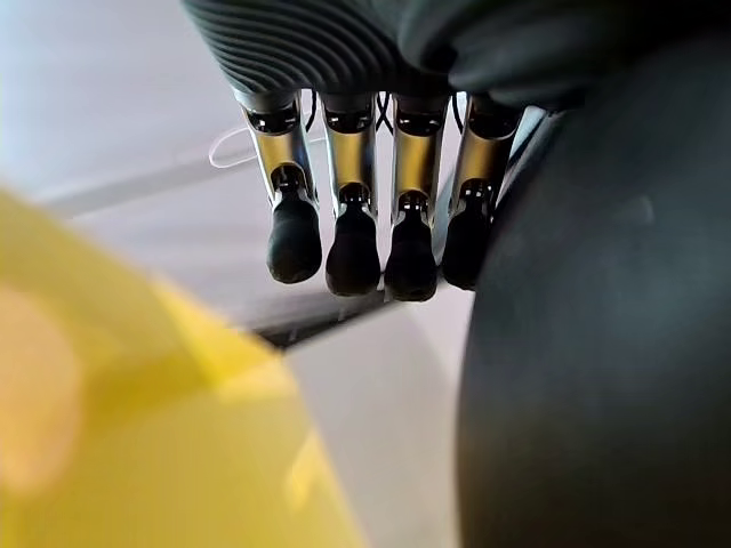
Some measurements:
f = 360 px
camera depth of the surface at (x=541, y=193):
6.6 cm
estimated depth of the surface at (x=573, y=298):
5.7 cm
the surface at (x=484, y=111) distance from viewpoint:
9.0 cm
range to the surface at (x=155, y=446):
15.1 cm
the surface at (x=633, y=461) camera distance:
4.6 cm
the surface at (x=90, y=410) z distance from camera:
13.7 cm
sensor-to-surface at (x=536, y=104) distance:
6.5 cm
